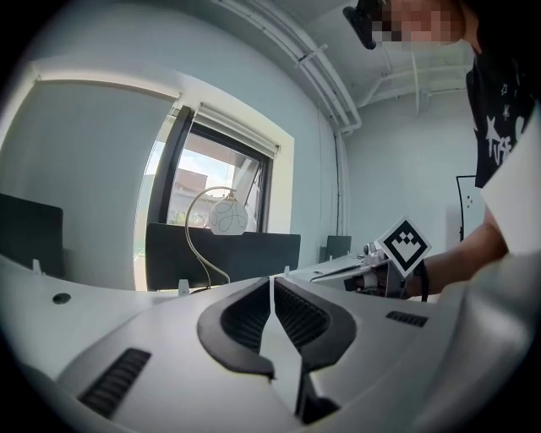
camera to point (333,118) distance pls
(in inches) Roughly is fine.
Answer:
64 inches, roughly.
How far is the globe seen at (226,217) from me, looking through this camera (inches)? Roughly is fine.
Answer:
The globe seen at (226,217) sits about 14 inches away.
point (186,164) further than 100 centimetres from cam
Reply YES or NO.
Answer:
NO
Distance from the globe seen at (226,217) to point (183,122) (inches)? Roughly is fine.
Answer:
Approximately 30 inches.
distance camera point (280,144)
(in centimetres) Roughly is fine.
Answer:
I'd estimate 103 centimetres.
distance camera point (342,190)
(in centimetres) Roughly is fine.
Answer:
166 centimetres, roughly.
